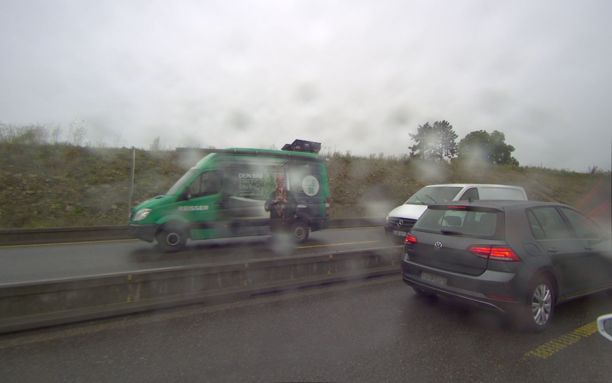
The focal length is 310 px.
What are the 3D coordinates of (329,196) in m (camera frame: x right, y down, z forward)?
(0.69, 0.08, 10.36)

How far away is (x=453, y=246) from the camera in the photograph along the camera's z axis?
11.4 feet

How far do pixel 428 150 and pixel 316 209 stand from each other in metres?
63.0

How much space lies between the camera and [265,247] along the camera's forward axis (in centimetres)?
906

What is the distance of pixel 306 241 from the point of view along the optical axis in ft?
32.5

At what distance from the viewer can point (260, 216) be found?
9.17 metres

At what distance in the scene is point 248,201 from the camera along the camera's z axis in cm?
899

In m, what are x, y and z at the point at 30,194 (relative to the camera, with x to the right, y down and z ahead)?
(-13.60, 0.04, 15.37)

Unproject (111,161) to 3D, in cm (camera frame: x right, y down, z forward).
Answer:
(-1252, -200, 1997)

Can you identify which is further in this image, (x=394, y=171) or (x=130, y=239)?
(x=394, y=171)

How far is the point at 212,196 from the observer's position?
8.51m

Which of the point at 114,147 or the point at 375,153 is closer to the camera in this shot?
the point at 114,147

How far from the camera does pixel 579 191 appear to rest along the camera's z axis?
1799 inches

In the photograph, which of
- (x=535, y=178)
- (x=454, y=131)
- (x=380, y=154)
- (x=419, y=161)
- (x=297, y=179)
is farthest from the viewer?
(x=454, y=131)

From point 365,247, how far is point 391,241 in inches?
78.7

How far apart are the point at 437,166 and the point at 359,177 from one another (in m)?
15.0

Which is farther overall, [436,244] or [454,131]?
[454,131]

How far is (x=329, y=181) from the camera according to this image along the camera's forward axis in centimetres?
1041

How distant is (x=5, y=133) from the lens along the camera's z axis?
64.3ft

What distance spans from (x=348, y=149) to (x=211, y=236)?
27.4m

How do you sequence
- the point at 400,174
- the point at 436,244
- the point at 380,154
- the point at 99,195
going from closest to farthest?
the point at 436,244, the point at 99,195, the point at 400,174, the point at 380,154

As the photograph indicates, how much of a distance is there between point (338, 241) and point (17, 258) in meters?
8.03

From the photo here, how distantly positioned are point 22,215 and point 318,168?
13361 mm
